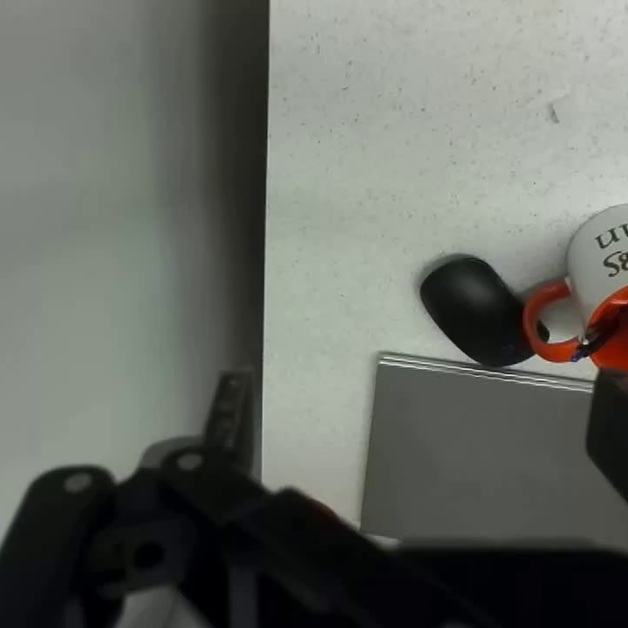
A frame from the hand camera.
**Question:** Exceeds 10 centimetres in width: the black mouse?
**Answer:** No

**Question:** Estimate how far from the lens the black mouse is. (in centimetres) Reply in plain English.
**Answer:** Approximately 48.8 centimetres.

